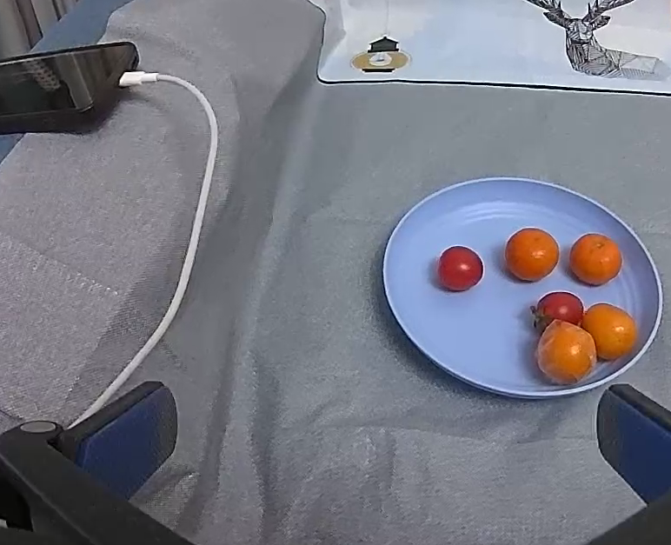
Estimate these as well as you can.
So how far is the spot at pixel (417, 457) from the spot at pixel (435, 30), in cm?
51.0 cm
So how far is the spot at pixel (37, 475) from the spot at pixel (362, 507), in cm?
29.4 cm
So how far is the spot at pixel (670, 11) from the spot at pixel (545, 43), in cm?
17.8 cm
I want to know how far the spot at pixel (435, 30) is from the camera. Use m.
0.694 m
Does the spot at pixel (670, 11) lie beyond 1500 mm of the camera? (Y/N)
N
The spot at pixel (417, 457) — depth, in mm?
365 mm
